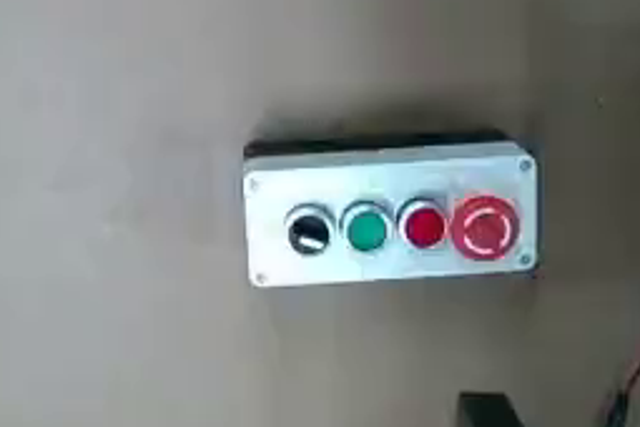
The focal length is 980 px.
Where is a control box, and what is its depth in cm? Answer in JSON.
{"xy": [420, 209], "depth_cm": 55.9}
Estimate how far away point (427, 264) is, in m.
0.56
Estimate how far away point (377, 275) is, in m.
0.57
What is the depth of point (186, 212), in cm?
64.0
